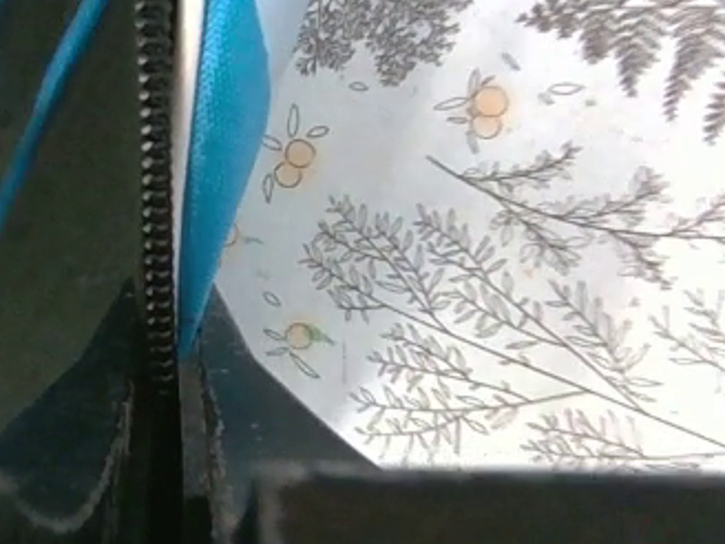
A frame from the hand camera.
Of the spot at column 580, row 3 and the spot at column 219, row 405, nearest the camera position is the spot at column 219, row 405.
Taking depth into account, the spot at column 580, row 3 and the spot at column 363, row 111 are 7.3 cm apart.
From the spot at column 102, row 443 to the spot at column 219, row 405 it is 1.4 cm.
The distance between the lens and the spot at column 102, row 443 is 8.2 cm.
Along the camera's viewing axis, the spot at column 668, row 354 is 29.4 cm out.
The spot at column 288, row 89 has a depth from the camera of 31.3 cm.
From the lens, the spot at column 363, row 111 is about 31.0 cm away.
